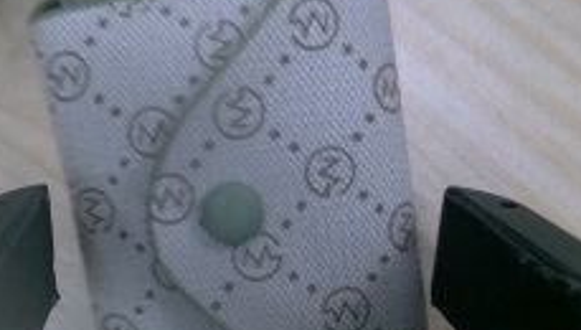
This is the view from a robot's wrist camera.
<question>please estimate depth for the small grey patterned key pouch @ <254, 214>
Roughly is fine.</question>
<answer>9 centimeters</answer>
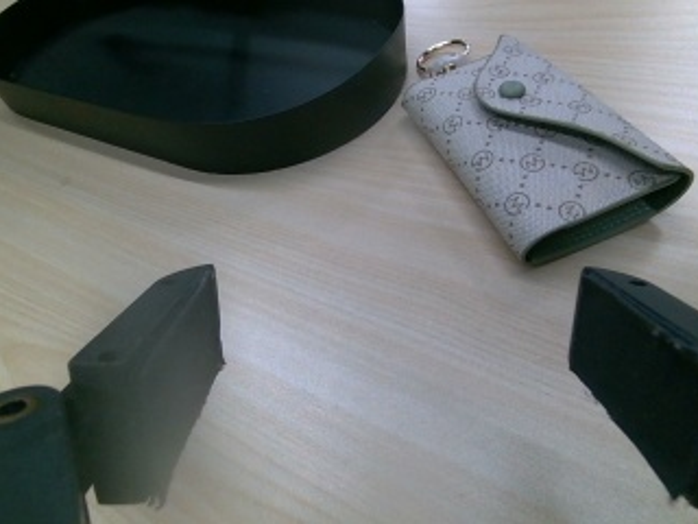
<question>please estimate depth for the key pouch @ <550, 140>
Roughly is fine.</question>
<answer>17 centimeters</answer>
